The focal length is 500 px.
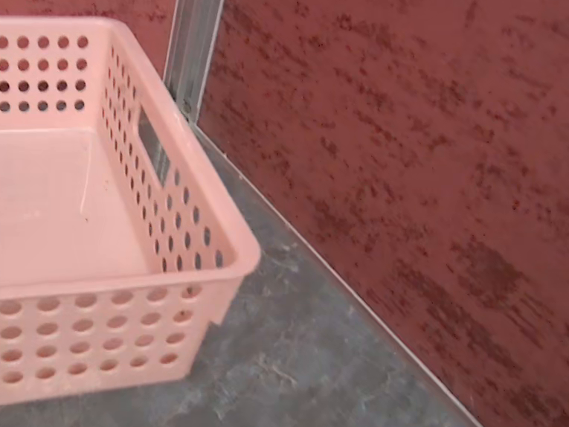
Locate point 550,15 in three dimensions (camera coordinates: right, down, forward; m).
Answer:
(0.120, -0.087, 0.318)

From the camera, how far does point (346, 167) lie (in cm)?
41.8

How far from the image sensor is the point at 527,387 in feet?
1.12

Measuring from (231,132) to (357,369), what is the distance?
0.27m

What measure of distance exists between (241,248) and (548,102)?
187mm

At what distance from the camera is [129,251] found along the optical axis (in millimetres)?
308

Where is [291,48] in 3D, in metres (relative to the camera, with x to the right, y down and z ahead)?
(-0.001, -0.120, 0.442)

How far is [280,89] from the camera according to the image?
1.495ft

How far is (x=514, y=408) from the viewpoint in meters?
0.35

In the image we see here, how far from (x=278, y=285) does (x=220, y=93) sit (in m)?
0.24

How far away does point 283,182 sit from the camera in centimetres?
46.8

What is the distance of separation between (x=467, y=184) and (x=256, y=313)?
0.469 feet

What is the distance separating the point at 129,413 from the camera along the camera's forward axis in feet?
0.75

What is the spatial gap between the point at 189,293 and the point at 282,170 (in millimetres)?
272

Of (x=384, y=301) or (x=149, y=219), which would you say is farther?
(x=384, y=301)

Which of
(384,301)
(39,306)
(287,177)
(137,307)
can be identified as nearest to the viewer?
(39,306)

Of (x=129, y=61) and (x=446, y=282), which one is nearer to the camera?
(x=129, y=61)

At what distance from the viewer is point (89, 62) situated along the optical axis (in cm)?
36.4

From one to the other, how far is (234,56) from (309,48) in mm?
91

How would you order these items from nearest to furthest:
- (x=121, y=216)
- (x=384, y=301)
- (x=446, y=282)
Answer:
1. (x=121, y=216)
2. (x=446, y=282)
3. (x=384, y=301)

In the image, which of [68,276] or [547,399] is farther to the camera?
[547,399]

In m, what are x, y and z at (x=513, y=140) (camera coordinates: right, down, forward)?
(0.114, -0.033, 0.334)

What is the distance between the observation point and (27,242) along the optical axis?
28.4 cm
